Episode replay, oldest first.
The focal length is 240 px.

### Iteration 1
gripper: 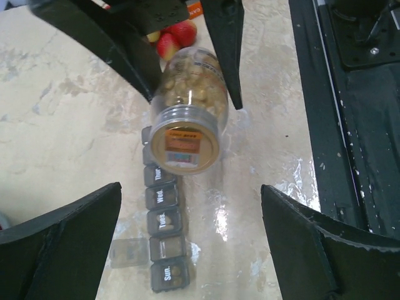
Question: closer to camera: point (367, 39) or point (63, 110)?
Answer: Point (367, 39).

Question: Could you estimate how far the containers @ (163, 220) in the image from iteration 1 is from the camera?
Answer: ~27.3 centimeters.


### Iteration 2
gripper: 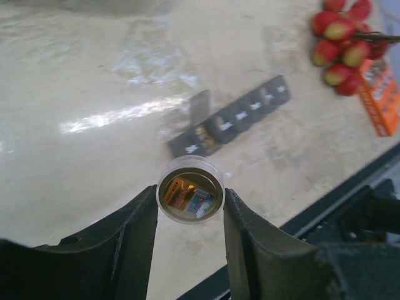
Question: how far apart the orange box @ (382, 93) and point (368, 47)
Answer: ~14.6 centimeters.

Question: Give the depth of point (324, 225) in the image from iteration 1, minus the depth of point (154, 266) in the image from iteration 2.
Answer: -18.3 centimeters.

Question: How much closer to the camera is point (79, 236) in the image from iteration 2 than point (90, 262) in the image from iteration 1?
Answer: 3.2 centimeters.

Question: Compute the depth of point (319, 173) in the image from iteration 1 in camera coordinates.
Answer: ~28.8 centimeters.

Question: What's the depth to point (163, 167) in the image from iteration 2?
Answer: ~28.1 centimeters.

